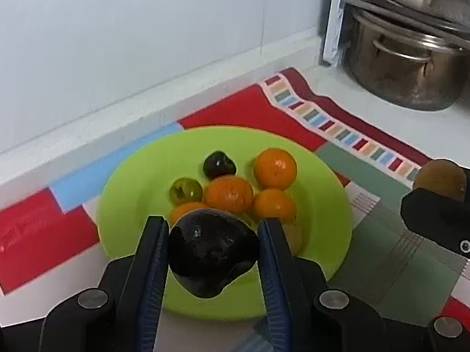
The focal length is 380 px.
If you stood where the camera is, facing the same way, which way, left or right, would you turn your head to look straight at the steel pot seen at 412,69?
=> right
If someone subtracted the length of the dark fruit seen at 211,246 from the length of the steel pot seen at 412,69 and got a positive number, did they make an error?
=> no
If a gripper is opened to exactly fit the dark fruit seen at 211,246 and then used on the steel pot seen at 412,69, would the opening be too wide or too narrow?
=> too narrow
